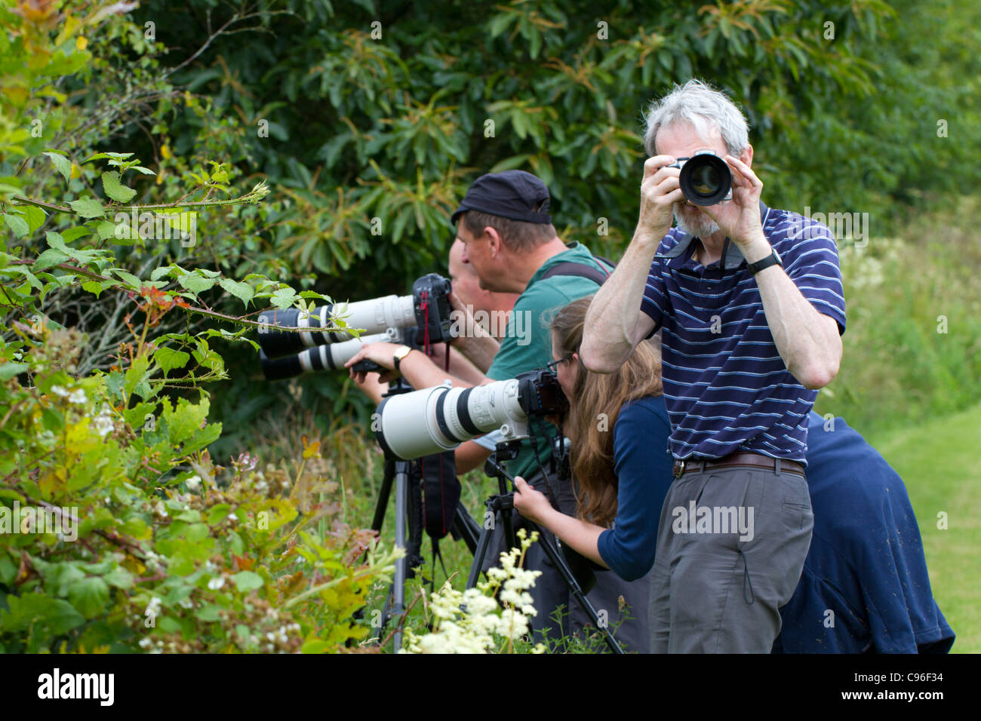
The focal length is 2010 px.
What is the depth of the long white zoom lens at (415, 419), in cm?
602.7
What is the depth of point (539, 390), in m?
5.641
